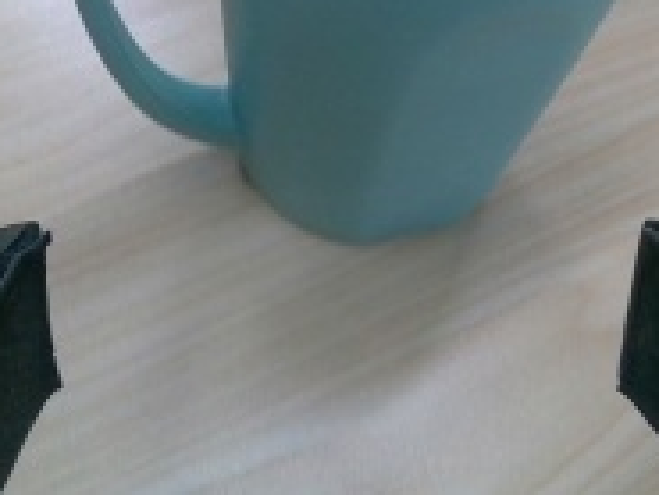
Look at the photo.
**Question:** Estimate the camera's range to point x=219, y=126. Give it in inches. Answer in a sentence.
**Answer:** The camera sees point x=219, y=126 at a depth of 7.2 inches.

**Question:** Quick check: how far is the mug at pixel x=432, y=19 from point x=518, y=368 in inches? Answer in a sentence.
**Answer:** The distance separating the mug at pixel x=432, y=19 and point x=518, y=368 is roughly 3.6 inches.

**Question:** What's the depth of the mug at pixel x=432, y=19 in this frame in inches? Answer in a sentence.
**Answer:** The mug at pixel x=432, y=19 sits 5.1 inches from the camera.

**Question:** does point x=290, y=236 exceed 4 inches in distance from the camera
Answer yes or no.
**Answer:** Yes

